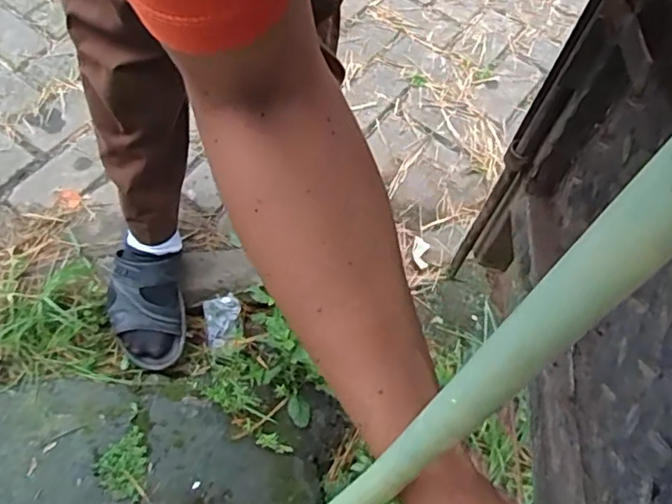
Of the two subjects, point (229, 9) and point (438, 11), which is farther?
point (438, 11)

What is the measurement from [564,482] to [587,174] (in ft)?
0.68

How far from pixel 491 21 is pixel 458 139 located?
388 millimetres

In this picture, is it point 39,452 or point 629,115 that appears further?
point 39,452

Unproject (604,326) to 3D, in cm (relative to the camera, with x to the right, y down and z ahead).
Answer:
(16.9, 4.6, 36.8)

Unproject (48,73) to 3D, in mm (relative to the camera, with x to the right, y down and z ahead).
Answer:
(-588, -366, 1164)

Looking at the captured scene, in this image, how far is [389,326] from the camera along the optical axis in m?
0.29

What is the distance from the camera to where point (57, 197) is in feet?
3.39

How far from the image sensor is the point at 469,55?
1.29 meters

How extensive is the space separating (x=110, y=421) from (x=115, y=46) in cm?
50.4

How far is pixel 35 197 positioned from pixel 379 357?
943 millimetres

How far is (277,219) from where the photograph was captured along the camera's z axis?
26.9 centimetres

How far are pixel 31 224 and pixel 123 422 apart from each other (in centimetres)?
41.0

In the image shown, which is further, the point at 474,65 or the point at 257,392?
the point at 474,65

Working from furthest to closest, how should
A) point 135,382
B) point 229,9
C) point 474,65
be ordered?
point 474,65 > point 135,382 > point 229,9

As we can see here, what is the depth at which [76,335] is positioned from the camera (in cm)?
91.7

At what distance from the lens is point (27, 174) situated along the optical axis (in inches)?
41.56

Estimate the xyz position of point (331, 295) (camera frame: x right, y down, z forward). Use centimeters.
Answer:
(-0.2, 2.1, 27.6)

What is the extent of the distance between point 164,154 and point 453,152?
0.59 metres

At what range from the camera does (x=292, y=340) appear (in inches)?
34.28

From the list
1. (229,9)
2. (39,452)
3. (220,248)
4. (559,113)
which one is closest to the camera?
(229,9)

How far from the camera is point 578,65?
0.38 meters

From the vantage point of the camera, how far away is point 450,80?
124.6cm
